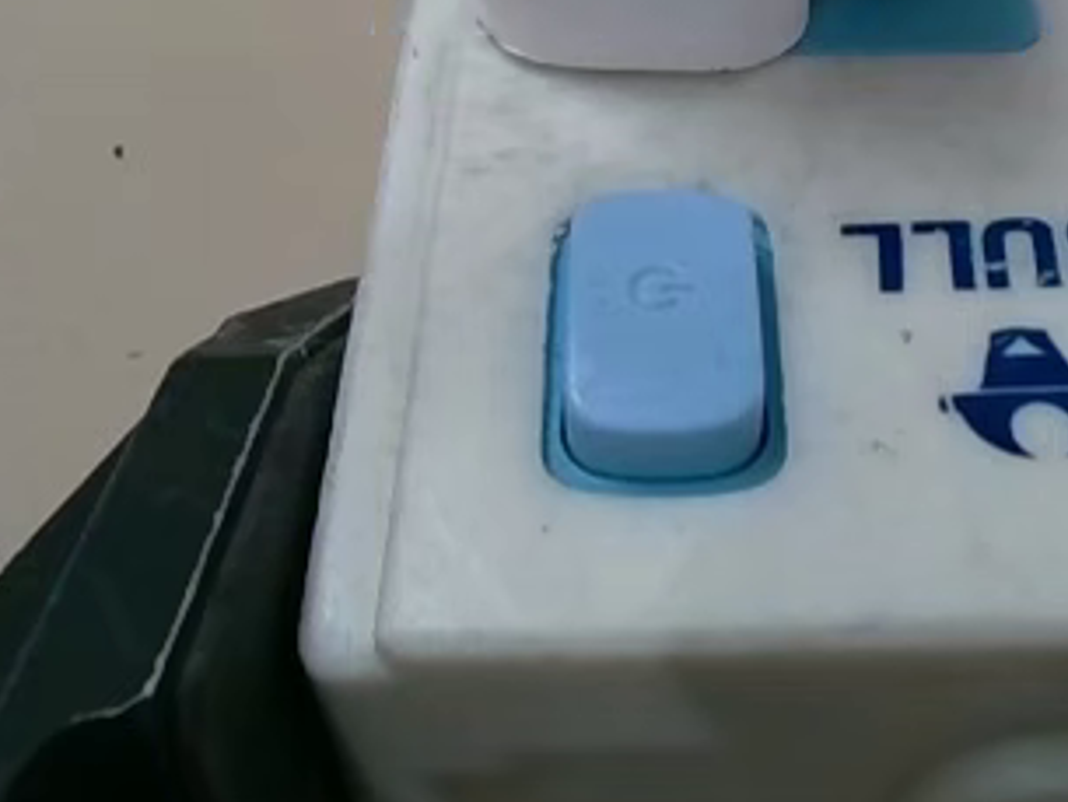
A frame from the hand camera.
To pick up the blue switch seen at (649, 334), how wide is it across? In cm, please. About 1.2 centimetres.
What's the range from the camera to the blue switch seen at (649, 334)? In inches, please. About 2.9 inches.
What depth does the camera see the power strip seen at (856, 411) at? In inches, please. About 2.9 inches.
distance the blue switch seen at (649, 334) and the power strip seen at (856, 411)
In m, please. About 0.012 metres.
